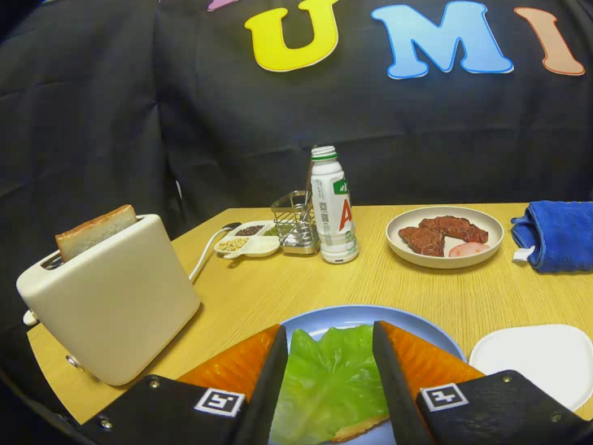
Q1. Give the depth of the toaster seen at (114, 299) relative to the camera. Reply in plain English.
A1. In camera coordinates, the toaster seen at (114, 299) has a depth of 21.6 cm.

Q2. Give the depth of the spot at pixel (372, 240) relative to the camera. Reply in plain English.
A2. In camera coordinates, the spot at pixel (372, 240) has a depth of 47.4 cm.

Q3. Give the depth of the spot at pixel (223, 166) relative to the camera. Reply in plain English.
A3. In camera coordinates, the spot at pixel (223, 166) has a depth of 91.2 cm.

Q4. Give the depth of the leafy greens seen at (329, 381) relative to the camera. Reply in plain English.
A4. In camera coordinates, the leafy greens seen at (329, 381) has a depth of 18.0 cm.

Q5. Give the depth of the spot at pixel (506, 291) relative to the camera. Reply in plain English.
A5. In camera coordinates, the spot at pixel (506, 291) has a depth of 24.3 cm.

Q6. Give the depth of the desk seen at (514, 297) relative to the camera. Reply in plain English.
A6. In camera coordinates, the desk seen at (514, 297) has a depth of 22.8 cm.

